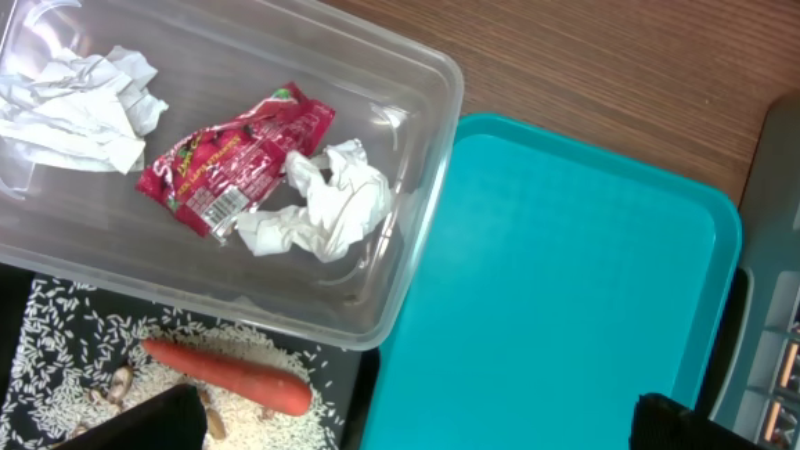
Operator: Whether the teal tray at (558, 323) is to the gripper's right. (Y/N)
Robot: Y
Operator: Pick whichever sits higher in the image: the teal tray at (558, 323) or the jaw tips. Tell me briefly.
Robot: The teal tray at (558, 323) is higher in the image.
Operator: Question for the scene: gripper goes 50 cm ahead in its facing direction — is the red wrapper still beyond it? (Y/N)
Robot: N
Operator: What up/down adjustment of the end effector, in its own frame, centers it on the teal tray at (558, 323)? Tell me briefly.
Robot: It's 16.3 cm down in the gripper's frame.
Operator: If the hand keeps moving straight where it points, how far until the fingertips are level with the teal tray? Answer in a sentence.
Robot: Moving straight along its axis, the tool tip reaches the level of the teal tray after 26.1 cm.
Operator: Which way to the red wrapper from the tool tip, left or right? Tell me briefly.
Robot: Measured against the claw, the red wrapper lies left.
